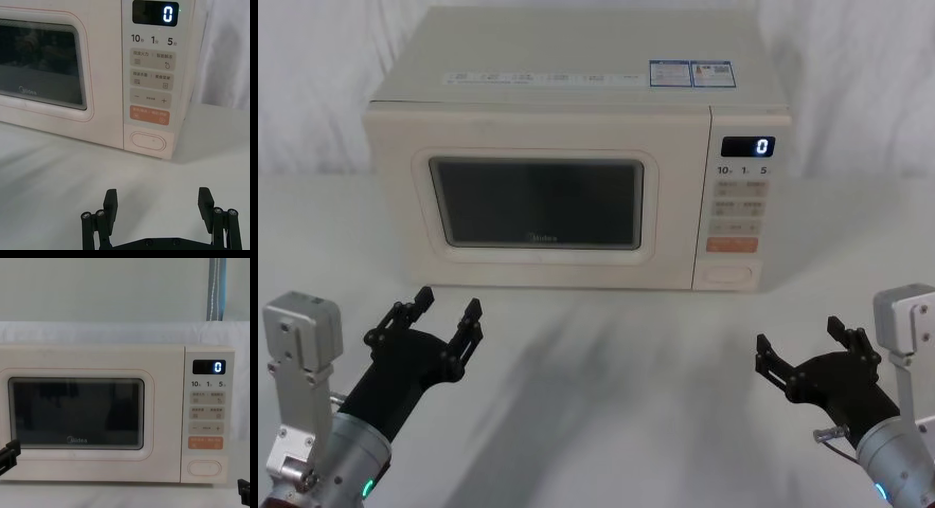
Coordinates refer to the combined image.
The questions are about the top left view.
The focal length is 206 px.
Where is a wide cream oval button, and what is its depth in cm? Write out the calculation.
Position in the image: (148, 140)
Endpoints: (130, 137), (165, 144)
Size in the image = √((165 - 130)² + (144 - 137)²) = 36 px
Real size ≈ 5.7 cm
Distance from the camera = focal length · real size / size in the image = 206 · 5.7 / 36 = 32.6 cm
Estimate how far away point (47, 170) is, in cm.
31.3
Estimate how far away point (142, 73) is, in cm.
26.6
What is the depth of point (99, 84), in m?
0.295
